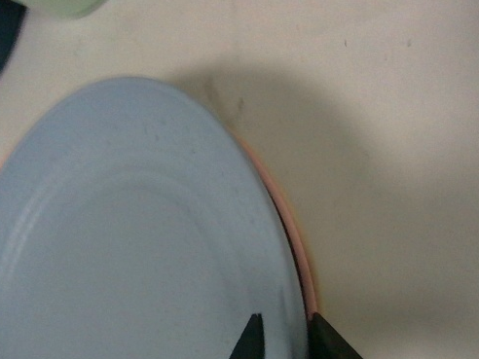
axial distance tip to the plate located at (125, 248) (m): 0.065
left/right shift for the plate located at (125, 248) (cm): left 5.6
